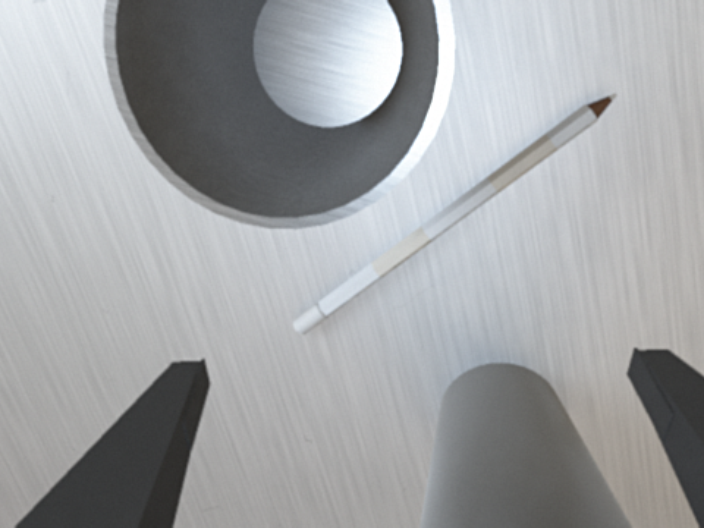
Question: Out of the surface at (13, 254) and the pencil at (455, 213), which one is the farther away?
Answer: the surface at (13, 254)

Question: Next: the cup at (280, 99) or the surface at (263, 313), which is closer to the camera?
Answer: the cup at (280, 99)

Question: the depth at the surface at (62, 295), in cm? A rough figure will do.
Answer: 27cm

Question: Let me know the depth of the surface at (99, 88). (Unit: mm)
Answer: 235mm

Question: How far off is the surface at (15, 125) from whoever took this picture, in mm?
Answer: 244mm

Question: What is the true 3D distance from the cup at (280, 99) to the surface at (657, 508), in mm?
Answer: 235mm

